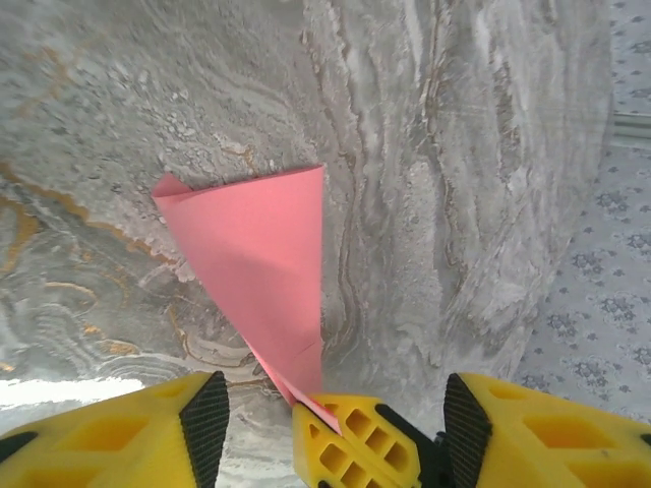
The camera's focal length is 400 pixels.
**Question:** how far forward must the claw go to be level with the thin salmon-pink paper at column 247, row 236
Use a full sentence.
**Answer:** The axial distance from the jaws to the thin salmon-pink paper at column 247, row 236 is 0.084 m.

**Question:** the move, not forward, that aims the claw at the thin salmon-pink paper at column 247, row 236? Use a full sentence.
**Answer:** The sideways and vertical offset from the gripper's axis to the thin salmon-pink paper at column 247, row 236 is 0.037 m to the left and 0.002 m up.

